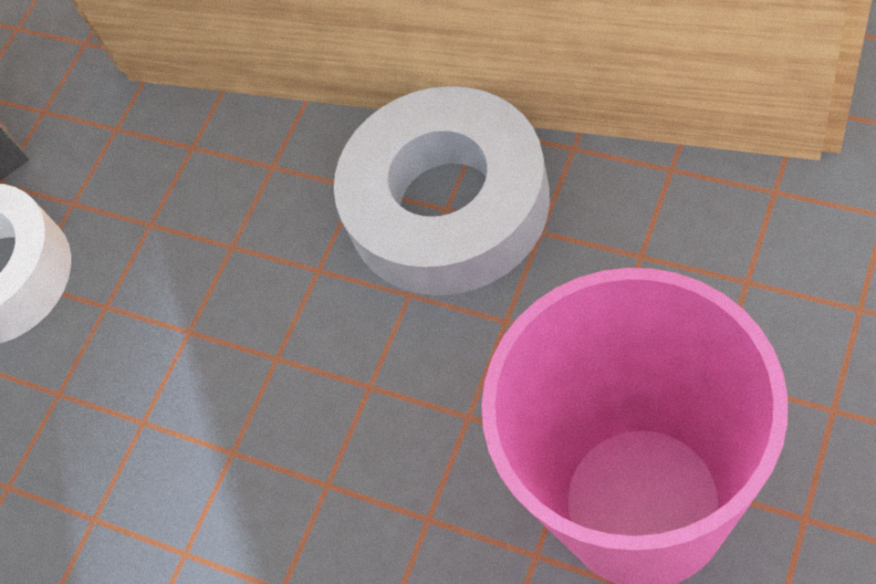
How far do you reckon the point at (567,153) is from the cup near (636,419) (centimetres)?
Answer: around 10.0 cm
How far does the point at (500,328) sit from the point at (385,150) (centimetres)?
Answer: around 6.9 cm
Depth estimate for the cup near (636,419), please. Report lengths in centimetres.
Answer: around 32.4 cm
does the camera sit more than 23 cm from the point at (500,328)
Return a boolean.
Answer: true
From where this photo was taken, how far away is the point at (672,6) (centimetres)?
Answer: around 31.9 cm
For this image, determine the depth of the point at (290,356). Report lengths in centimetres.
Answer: around 36.7 cm
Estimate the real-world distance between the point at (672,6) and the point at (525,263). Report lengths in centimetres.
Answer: around 9.2 cm
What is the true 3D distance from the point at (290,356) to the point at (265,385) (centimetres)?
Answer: around 1.2 cm
